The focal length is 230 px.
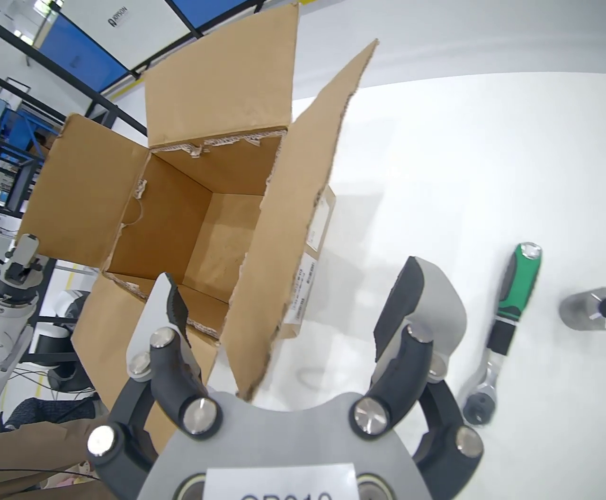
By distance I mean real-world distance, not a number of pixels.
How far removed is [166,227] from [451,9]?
1.814 metres

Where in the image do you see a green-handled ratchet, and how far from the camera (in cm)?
(509,326), 21.8 cm

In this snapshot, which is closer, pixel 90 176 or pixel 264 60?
pixel 264 60

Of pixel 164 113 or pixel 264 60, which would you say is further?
pixel 164 113

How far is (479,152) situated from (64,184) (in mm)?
598

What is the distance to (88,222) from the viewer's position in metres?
0.359

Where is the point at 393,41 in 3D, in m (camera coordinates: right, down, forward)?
(0.577, -1.174, 1.242)

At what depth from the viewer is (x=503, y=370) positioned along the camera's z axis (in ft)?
0.731

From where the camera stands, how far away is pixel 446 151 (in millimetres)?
309

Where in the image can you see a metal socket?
(580, 309)

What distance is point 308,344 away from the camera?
1.073 ft

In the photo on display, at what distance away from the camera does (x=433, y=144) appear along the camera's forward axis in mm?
319

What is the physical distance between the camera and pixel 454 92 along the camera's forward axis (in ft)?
1.074

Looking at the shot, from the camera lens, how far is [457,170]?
0.296 m

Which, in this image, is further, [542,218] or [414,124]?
[414,124]

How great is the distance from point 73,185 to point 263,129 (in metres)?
0.314

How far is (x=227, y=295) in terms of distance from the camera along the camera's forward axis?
0.417 meters

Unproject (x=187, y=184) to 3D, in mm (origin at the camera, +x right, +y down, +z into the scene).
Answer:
(-217, -120, 463)

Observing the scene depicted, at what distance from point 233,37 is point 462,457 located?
41.1 cm
